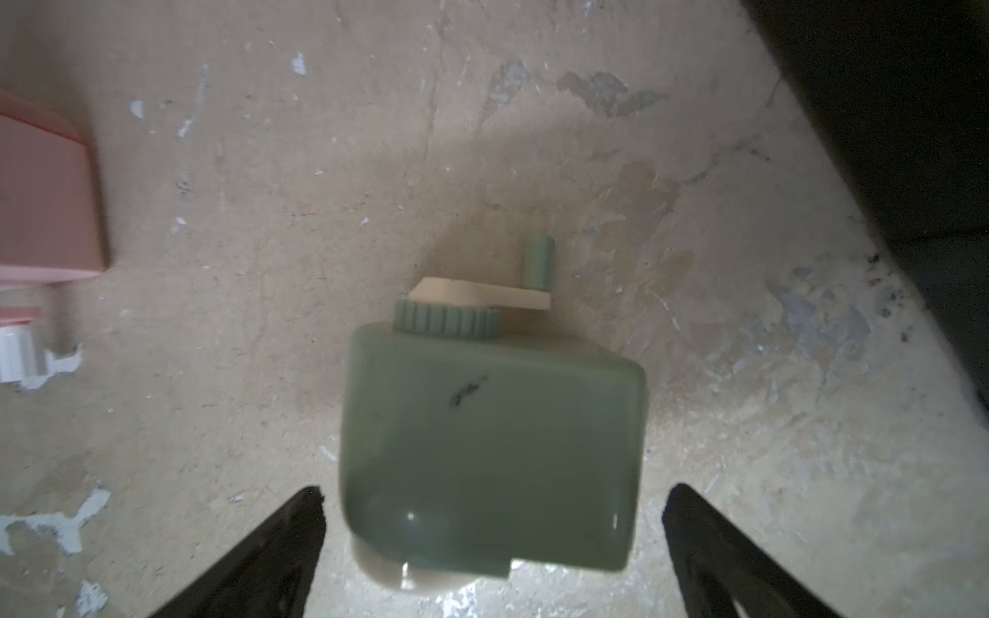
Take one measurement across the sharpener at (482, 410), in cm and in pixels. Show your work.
Actual span ≈ 8.0 cm
Endpoints: (342, 422), (647, 398)
Span in the image = √((647 − 342)² + (422 − 398)²) = 306 px
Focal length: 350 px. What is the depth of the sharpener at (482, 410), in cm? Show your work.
Depth = focal length × actual span / span in the image = 350 × 8.0 / 306 = 9.2 cm
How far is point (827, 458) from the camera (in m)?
0.140
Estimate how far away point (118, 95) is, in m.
0.146
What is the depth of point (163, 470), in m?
0.148
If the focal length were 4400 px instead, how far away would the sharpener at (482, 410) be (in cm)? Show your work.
Depth = focal length × actual span / span in the image = 4400 × 8.0 / 306 = 115.0 cm
